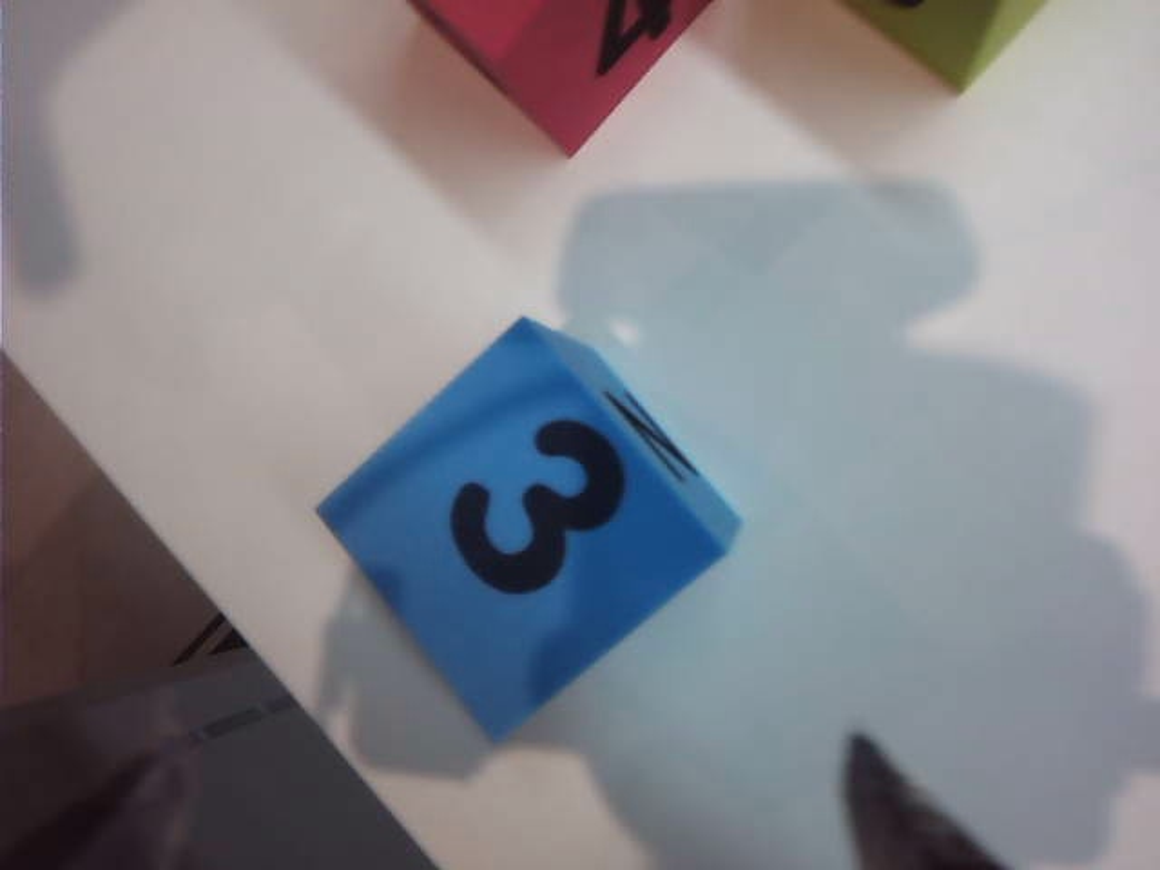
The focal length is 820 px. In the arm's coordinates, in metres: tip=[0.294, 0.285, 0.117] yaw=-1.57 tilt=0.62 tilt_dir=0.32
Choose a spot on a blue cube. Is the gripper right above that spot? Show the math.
Blue cube: at (526, 526)
Where the gripper would land: (587, 675)
Error right in the image ≈ -0.010 m
Error up in the image ≈ 0.024 m
Image right, in the arm's axes = (cos(yaw), sin(yaw)) = (cos(-1.57), sin(-1.57)) = (0.001, -1.000)
Image up, in the arm's axes = (-sin(yaw), cos(yaw)) = (1.000, 0.001)
Move = error right · image right + error up · image up = -0.010 · (0.001, -1.000) + 0.024 · (1.000, 0.001) = (0.024, 0.010) m
New position = tip + move = (0.294, 0.285) + (0.024, 0.010) = (0.318, 0.295) m
Length of the move = √(0.024² + 0.010²) = 0.026 m
Lined up (within 0.02 m)? 0.026 ≥ 0.02, so no
